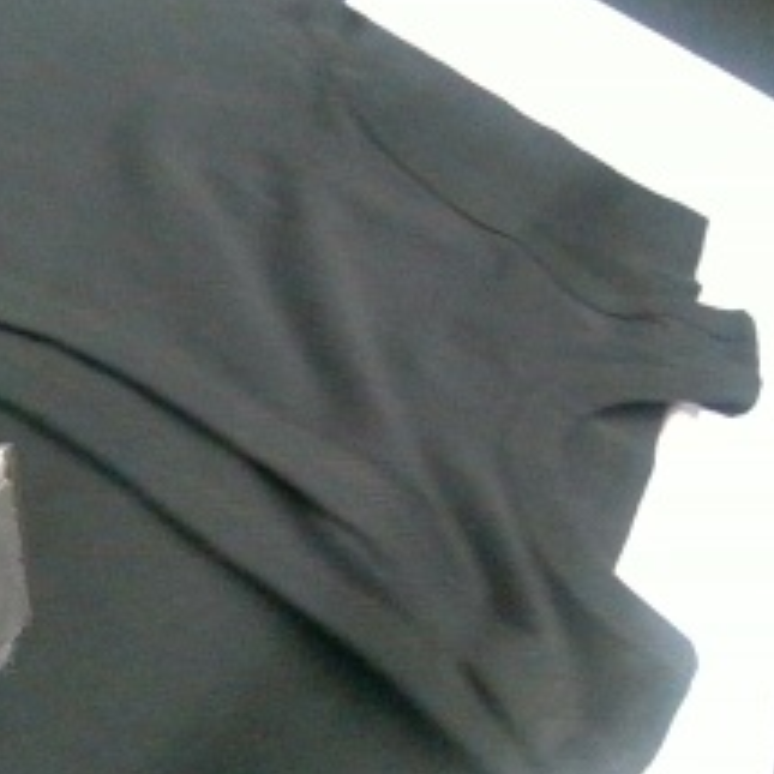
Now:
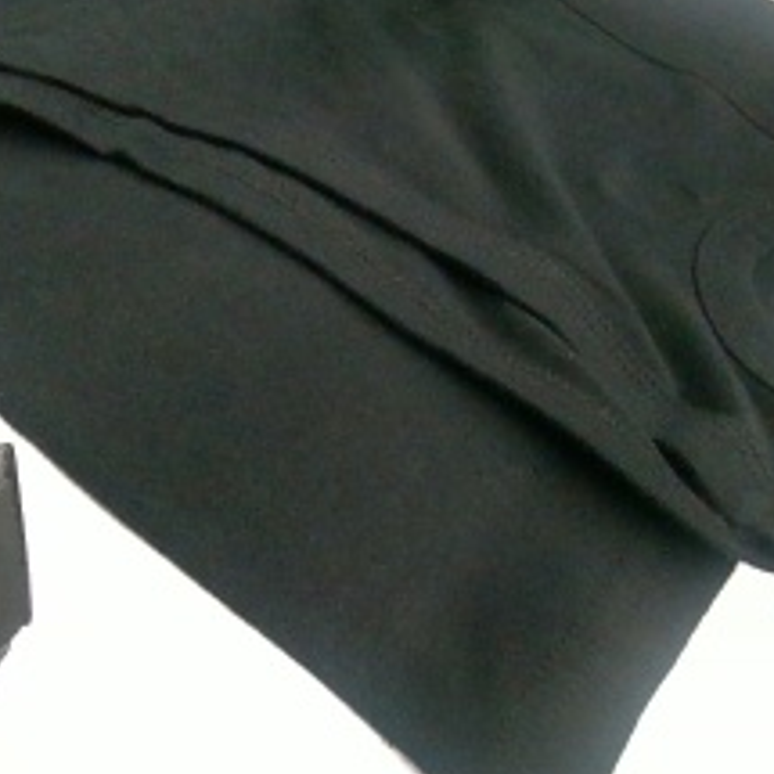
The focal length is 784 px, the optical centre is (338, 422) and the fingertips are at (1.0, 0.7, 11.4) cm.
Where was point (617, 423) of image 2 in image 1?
[424, 647]
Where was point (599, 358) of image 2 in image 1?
[408, 573]
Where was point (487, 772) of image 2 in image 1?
out of view
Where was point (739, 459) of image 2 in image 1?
[539, 682]
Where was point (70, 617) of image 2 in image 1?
out of view
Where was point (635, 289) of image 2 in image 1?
[445, 483]
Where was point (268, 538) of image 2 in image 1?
out of view
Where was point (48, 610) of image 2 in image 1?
out of view
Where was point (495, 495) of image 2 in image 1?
[293, 731]
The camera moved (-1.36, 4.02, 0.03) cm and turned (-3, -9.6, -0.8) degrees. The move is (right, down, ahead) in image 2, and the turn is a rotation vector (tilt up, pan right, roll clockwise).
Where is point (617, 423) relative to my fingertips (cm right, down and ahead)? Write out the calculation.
Same point in image 1: (424, 647)
Lens distortion: small
With the camera's turn undone = (424, 647) rotated by (3, 9.6, 0.8) degrees = (556, 612)
Parallax in y = 612 - 423 = 189 px
Pixels from centre = 612 - 422 = 190 px
Depth = (focal length × move down - pixels from centre × move ahead) / parallax = (784 × 4.02 - 190 × 0.03) / 189 = (3151.68 - 5.7) / 189 = 3145.98 / 189 = 16.6 cm
Right of the camera = (x - centre x) × depth / focal length = (617 - 338) × 16.6 / 784 = 5.9 cm
Down from the camera = (y - centre y) × depth / focal length = (423 - 422) × 16.6 / 784 = 0.0 cm
Offset = (right, down, depth) - fingertips = (5.9, 0.0, 16.6) - (1.0, 0.7, 11.4) = (4.9, -0.7, 5.2) cm
If I closed now, would that point be between the fingertips? no
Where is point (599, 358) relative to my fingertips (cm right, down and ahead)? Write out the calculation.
Same point in image 1: (408, 573)
Lens distortion: small
With the camera's turn undone = (408, 573) rotated by (3, 9.6, 0.8) degrees = (541, 536)
Parallax in y = 536 - 358 = 178 px
Pixels from centre = 536 - 422 = 114 px
Depth = (focal length × move down - pixels from centre × move ahead) / parallax = (784 × 4.02 - 114 × 0.03) / 178 = (3151.68 - 3.42) / 178 = 3148.26 / 178 = 17.7 cm
Right of the camera = (x - centre x) × depth / focal length = (599 - 338) × 17.7 / 784 = 5.9 cm
Down from the camera = (y - centre y) × depth / focal length = (358 - 422) × 17.7 / 784 = -1.4 cm
Offset = (right, down, depth) - fingertips = (5.9, -1.4, 17.7) - (1.0, 0.7, 11.4) = (4.9, -2.1, 6.3) cm
If I closed now, would that point be between the fingertips? no
